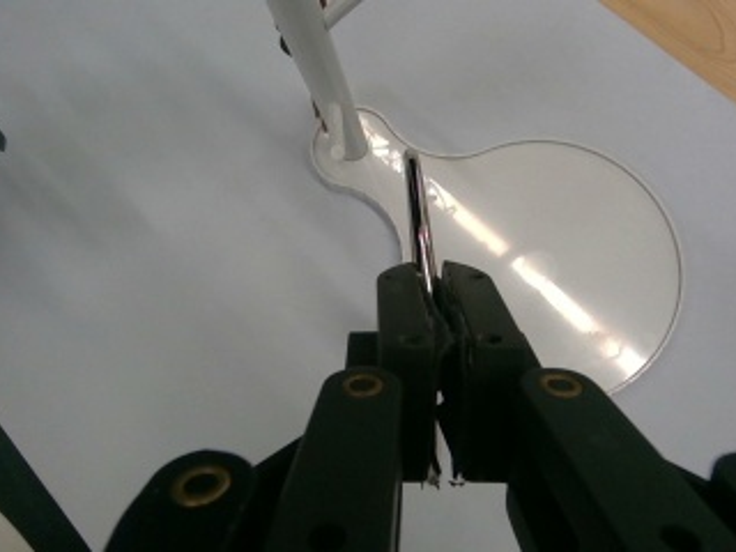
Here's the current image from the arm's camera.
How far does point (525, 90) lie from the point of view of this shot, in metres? Estimated at 0.336 metres.
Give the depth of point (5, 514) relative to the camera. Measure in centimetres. Depth: 36.9 centimetres.
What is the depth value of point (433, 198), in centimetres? Roughly 32.2 centimetres.
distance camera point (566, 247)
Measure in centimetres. Depth: 30.3 centimetres.
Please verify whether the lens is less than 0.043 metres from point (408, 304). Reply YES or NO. NO
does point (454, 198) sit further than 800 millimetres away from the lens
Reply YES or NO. NO
